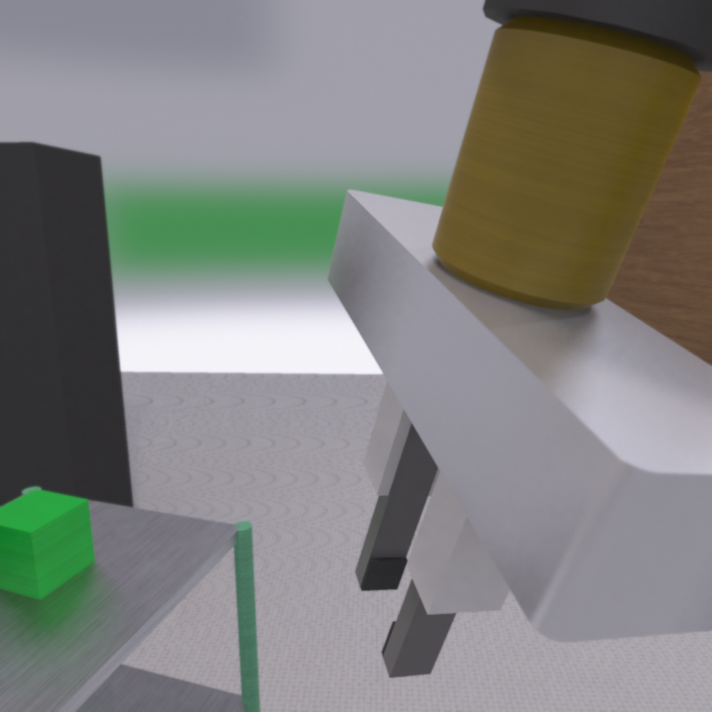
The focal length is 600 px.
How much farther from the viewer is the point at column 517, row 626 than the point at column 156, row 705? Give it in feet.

~4.0 feet

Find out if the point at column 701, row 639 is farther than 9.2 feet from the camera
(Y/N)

N

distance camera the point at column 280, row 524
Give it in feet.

~7.8 feet

